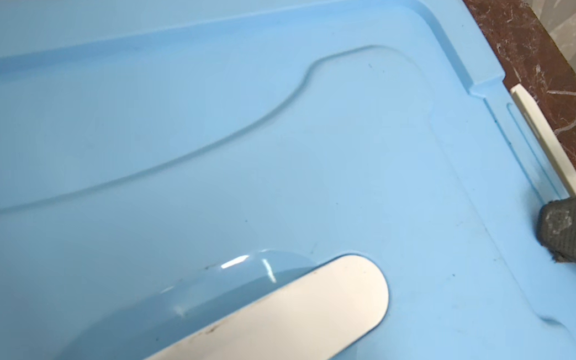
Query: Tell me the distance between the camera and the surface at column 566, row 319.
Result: 5.3 inches
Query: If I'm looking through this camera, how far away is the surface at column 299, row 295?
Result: 4.4 inches
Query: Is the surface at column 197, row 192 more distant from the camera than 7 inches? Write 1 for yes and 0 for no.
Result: 0
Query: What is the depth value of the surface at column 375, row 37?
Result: 6.4 inches
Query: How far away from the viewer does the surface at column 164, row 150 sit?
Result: 4.9 inches
